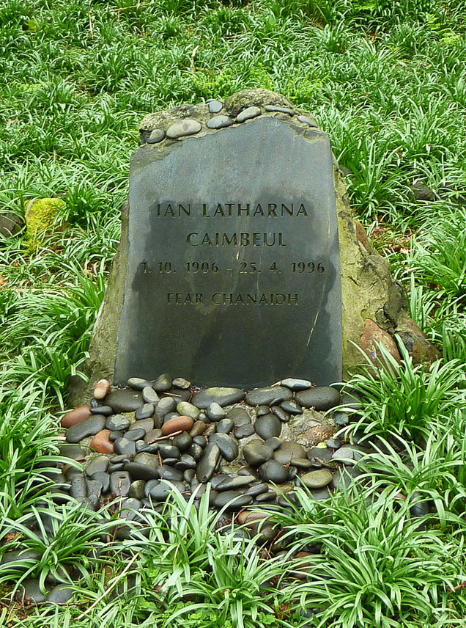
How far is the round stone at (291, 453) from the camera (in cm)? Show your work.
Edge pixels: (273, 453), (306, 453)
True size ≈ 15.5 cm
Size in the image = 306 − 273 = 33 px
Focal length ≈ 630 px
Depth = focal length × true size / size in the image = 630 × 15.5 / 33 = 295.9 cm
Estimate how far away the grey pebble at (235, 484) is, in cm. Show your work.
Edge pixels: (215, 488), (255, 478)
True size ≈ 18.4 cm
Size in the image = √((255 − 215)² + (488 − 478)²) = 41 px
Depth = focal length × true size / size in the image = 630 × 18.4 / 41 = 282.7 cm
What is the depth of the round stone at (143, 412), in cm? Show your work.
Edge pixels: (135, 411), (154, 411)
True size ≈ 9.9 cm
Size in the image = 154 − 135 = 19 px
Depth = focal length × true size / size in the image = 630 × 9.9 / 19 = 328.3 cm
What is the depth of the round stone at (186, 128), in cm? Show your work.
Edge pixels: (165, 132), (201, 124)
True size ≈ 19.0 cm
Size in the image = √((201 − 165)² + (132 − 124)²) = 37 px
Depth = focal length × true size / size in the image = 630 × 19.0 / 37 = 323.5 cm
